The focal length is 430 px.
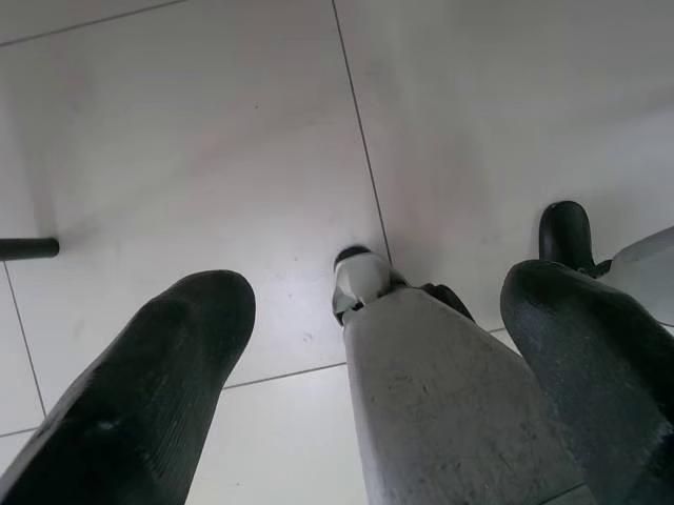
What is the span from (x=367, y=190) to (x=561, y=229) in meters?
0.278

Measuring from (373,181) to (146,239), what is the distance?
0.333 meters

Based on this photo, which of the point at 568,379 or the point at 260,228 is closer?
the point at 568,379

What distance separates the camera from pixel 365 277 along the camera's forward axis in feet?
1.092

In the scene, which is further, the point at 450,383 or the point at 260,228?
the point at 260,228

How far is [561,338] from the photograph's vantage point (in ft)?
0.257

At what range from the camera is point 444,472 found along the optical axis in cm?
10.6

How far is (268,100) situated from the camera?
589 mm

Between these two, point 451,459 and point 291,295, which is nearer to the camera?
point 451,459

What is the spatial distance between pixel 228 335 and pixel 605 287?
74 millimetres

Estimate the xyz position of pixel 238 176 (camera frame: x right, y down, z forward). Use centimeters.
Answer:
(-14.4, -11.0, 60.2)

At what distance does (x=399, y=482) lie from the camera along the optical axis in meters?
0.110

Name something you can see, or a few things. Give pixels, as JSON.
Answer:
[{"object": "pale grey-white floor tiles", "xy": [212, 125]}]

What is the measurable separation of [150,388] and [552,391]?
0.245ft

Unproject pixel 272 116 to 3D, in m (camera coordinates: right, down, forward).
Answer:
(-0.095, -0.191, 0.591)

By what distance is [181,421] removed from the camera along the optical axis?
6.9cm

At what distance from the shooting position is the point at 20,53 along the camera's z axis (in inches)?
23.41

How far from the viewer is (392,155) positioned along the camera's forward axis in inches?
23.64
